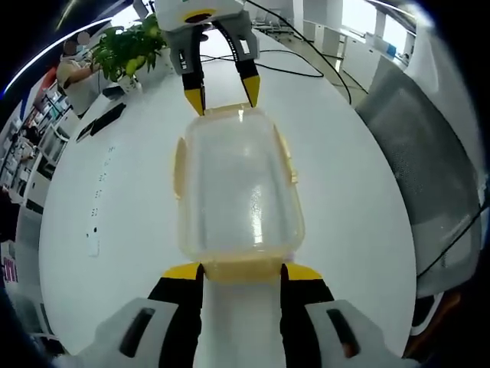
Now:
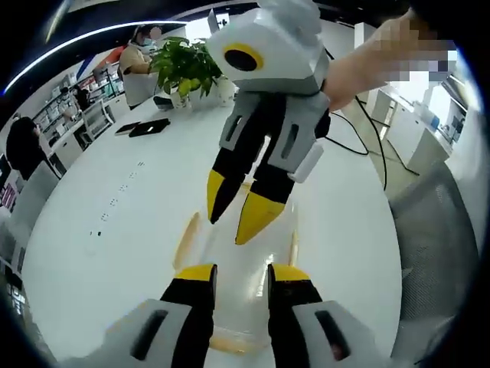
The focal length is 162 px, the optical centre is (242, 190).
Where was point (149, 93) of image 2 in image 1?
[95, 94]
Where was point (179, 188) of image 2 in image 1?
[154, 151]
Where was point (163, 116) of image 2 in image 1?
[117, 103]
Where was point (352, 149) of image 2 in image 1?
[306, 74]
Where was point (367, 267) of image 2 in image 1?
[353, 166]
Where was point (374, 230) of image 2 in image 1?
[349, 135]
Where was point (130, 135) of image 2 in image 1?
[91, 133]
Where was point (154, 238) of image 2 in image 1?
[147, 204]
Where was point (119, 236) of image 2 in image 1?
[114, 221]
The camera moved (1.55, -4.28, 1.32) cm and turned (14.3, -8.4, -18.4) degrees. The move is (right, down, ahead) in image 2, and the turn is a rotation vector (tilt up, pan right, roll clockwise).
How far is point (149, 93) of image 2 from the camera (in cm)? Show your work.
In image 1: (95, 94)
Lens distortion: too large to triangulate
Depth by eye: about 108.0 cm
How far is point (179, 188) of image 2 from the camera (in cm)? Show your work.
In image 1: (154, 151)
Lens distortion: too large to triangulate
Depth by eye: about 29.6 cm
